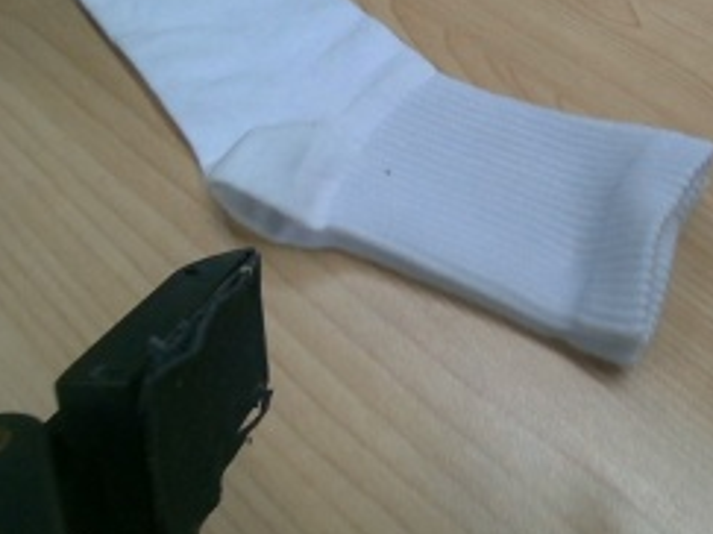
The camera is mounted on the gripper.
Quick one: is the cuff near (626, 247) under 0.05 meters wide?
=> yes
The cuff near (626, 247) — depth (m)? Number only.
=> 0.171
